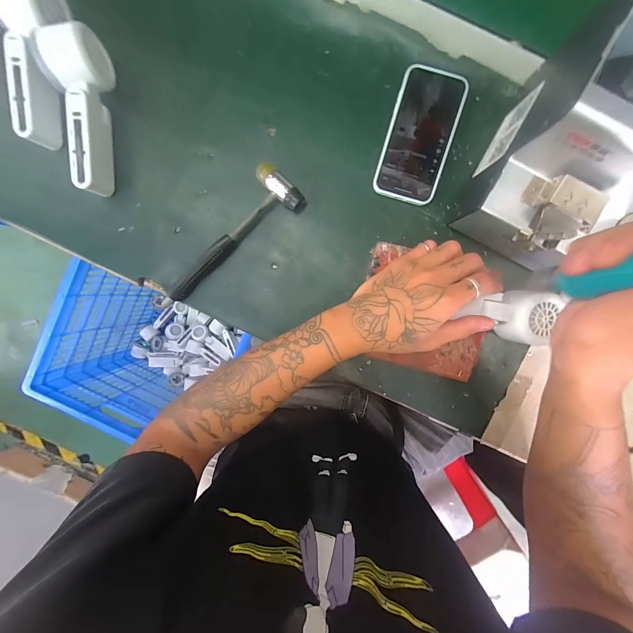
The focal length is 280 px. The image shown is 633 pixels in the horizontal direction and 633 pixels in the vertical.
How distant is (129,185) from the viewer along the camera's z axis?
0.356 metres

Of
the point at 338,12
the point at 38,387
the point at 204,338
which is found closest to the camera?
the point at 338,12

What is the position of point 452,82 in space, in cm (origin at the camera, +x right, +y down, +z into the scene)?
(15.6, -26.9, 32.7)

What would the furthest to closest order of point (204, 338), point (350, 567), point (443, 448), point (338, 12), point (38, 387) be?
point (204, 338) > point (38, 387) > point (443, 448) > point (338, 12) > point (350, 567)

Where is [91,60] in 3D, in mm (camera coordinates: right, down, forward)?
(-249, -283, 314)

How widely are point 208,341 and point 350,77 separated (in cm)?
87.4

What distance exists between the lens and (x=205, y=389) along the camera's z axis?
12.12 inches

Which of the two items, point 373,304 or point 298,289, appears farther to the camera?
point 298,289

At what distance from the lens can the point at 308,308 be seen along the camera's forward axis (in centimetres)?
37.0

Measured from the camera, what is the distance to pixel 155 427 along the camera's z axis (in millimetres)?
299

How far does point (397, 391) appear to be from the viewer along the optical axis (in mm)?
370

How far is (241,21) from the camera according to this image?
339 mm

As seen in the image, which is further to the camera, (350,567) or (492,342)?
(492,342)

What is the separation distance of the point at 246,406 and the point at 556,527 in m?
0.324

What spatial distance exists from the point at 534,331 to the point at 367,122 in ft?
0.981

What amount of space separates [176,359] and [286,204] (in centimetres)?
91.1

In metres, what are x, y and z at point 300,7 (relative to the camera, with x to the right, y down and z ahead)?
(-0.018, -0.361, 0.332)

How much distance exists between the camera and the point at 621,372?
19.4 centimetres

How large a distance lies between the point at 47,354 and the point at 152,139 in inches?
27.21

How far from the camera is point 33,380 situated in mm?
725

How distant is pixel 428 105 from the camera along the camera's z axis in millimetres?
331

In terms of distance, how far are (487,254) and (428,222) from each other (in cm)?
8.4

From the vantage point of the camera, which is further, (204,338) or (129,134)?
(204,338)
